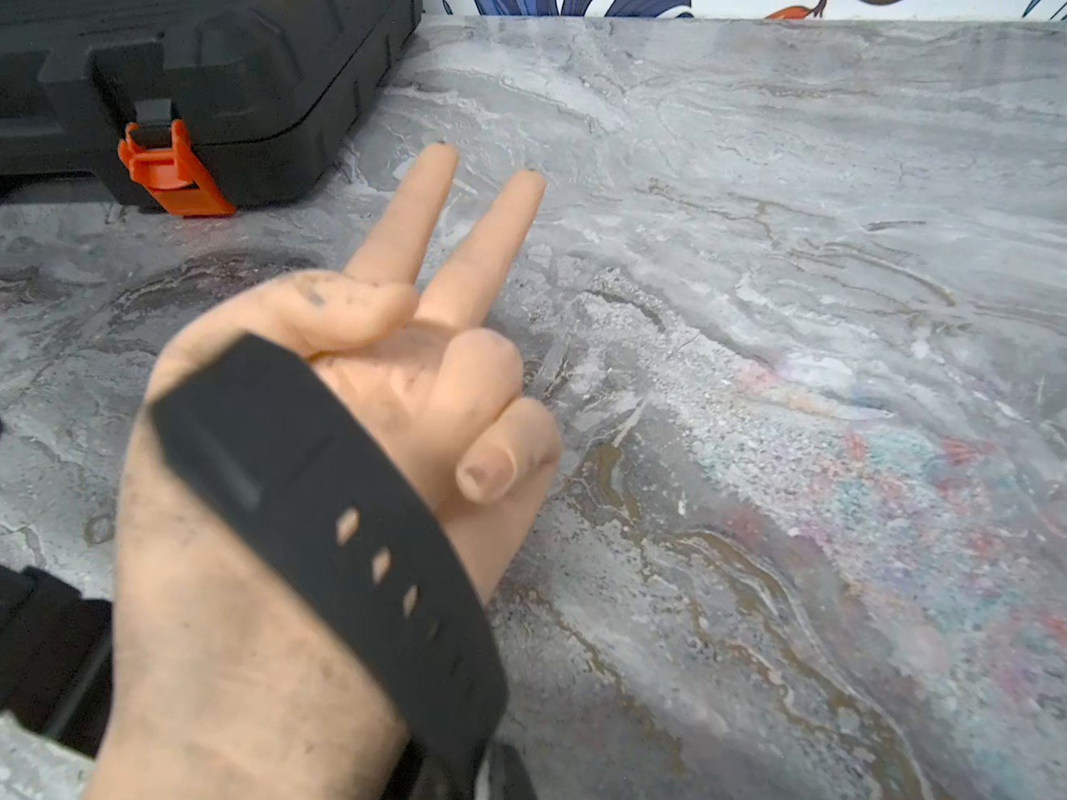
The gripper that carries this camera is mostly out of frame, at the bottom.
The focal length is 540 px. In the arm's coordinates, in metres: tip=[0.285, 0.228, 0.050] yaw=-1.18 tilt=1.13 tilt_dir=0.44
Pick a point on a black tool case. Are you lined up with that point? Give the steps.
Black tool case: pixel (89, 83)
Going straight down, the gripper lands at: (483, 779)
Offset right in the image ≈ -0.191 m
Offset up in the image ≈ 0.282 m
Image right, in the arm's axes = (cos(yaw), sin(yaw)) = (cos(-1.18), sin(-1.18)) = (0.381, -0.925)
Image up, in the arm's axes = (-sin(yaw), cos(yaw)) = (0.925, 0.381)
Move = offset right · image right + offset up · image up = -0.191 · (0.381, -0.925) + 0.282 · (0.925, 0.381) = (0.188, 0.284) m
New position = tip + move = (0.285, 0.228) + (0.188, 0.284) = (0.473, 0.512) m
Length of the move = √(0.188² + 0.284²) = 0.341 m
Lined up (within 0.02 m)? 0.341 ≥ 0.02, so no
